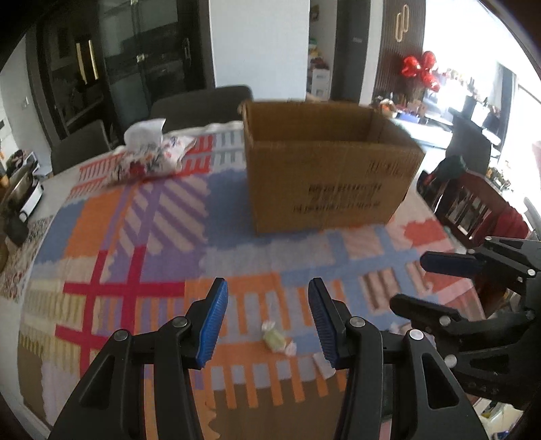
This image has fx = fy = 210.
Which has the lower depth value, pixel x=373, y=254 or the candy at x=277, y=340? The candy at x=277, y=340.
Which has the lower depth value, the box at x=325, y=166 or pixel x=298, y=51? The box at x=325, y=166.
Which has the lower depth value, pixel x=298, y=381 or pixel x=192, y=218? Pixel x=298, y=381.
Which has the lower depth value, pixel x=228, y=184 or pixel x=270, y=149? Pixel x=270, y=149.
